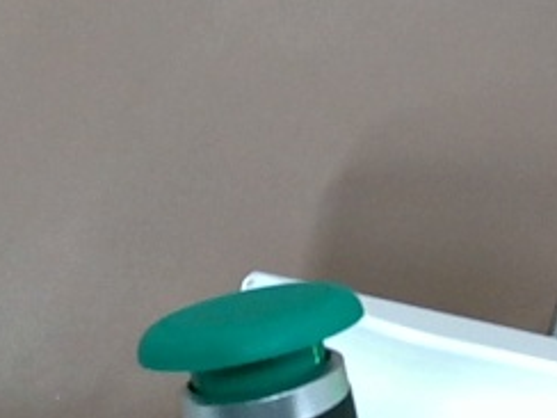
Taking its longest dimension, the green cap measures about 36 millimeters.
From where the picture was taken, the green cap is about 141 millimeters away.
